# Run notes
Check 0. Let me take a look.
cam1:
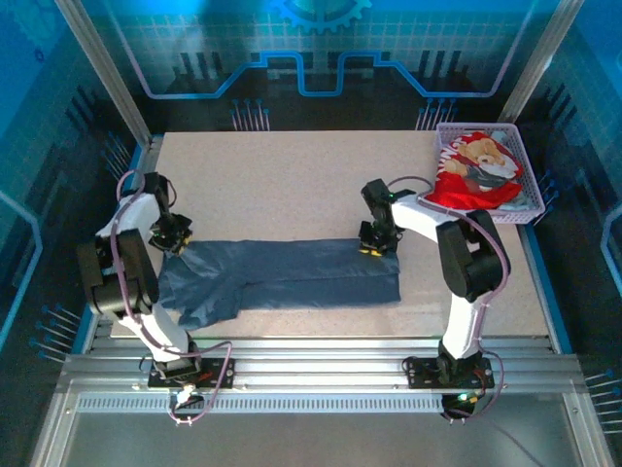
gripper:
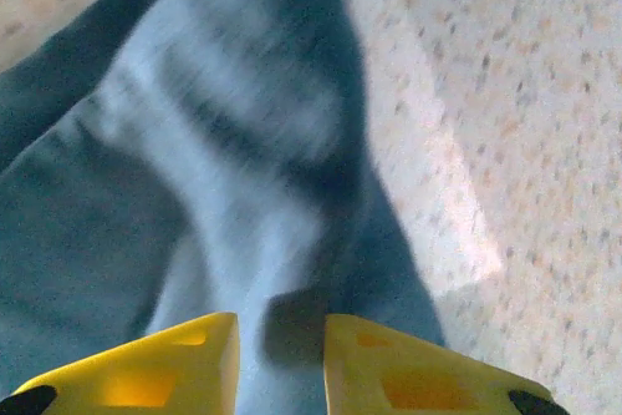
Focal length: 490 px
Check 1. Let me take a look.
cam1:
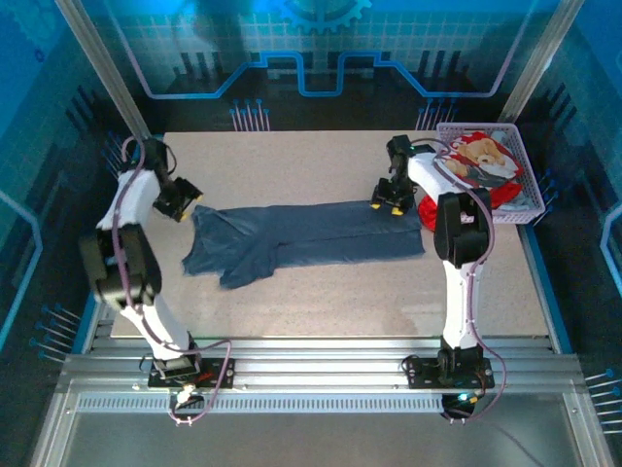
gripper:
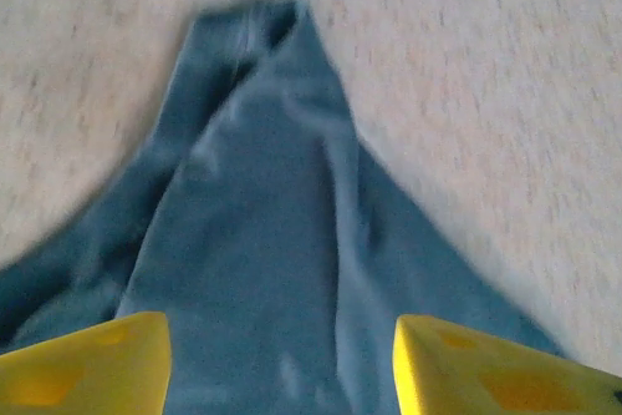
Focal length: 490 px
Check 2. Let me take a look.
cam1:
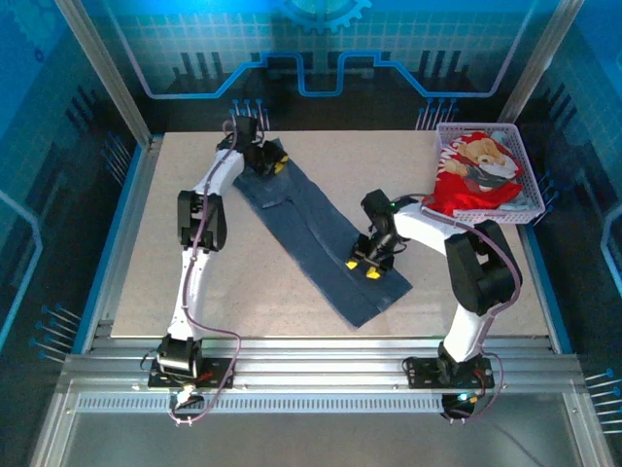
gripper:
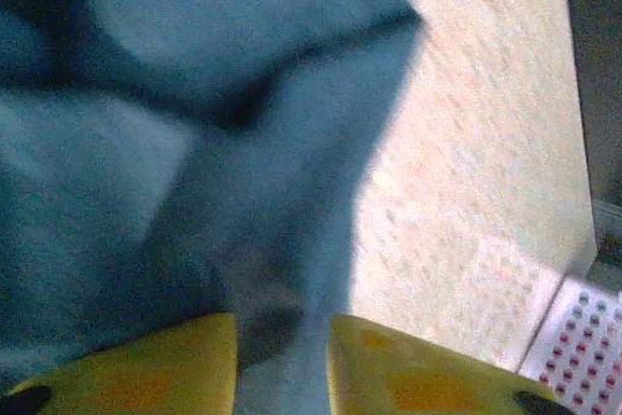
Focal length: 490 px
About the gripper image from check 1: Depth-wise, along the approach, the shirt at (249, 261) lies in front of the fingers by 10 centimetres.
